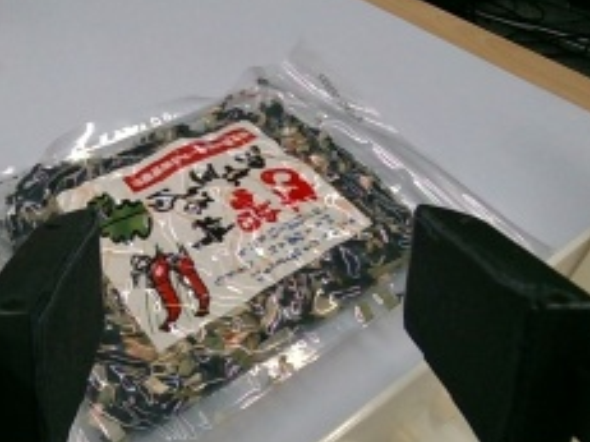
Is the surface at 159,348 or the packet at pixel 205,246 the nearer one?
the surface at 159,348
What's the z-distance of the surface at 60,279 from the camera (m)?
0.072 m
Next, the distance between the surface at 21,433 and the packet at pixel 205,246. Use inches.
7.3 in
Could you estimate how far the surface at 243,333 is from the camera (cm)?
22.8 cm
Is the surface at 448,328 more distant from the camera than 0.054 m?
yes
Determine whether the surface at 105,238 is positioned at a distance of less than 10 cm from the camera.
no
